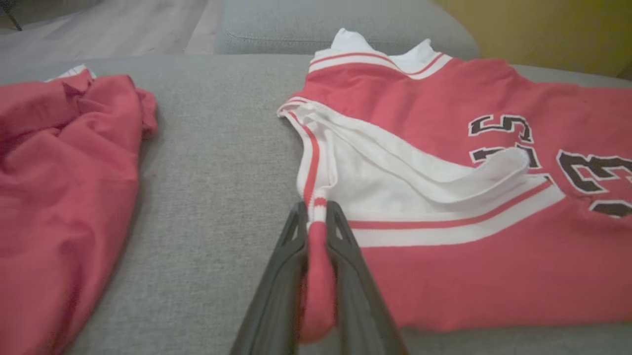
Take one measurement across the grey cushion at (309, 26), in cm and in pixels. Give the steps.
Actual size ≈ 51.2 cm
Opposite edges: (220, 25), (465, 29)
Apparent size = √((465 - 220)² + (29 - 25)²) = 245 px
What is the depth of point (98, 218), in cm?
11.2
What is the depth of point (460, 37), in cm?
48.8
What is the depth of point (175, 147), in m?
0.168
